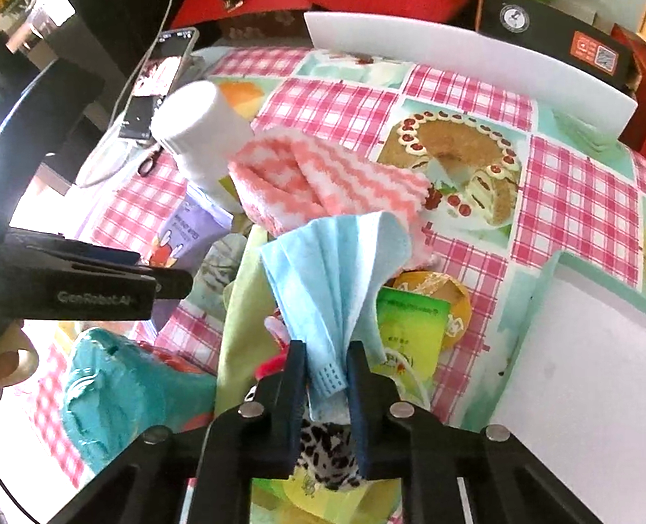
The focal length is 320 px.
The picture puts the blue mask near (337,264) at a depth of 136 millimetres.
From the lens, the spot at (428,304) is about 151 millimetres away.
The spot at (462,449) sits 65 millimetres from the camera.
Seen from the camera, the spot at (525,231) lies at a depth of 189 millimetres.
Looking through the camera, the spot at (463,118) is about 230 millimetres away.
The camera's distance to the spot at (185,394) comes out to 144 millimetres.
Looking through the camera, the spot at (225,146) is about 177 millimetres away.
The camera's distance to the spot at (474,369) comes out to 168 millimetres.
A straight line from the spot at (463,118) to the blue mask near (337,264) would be 193 millimetres long.
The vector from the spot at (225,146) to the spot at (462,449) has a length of 190 millimetres.
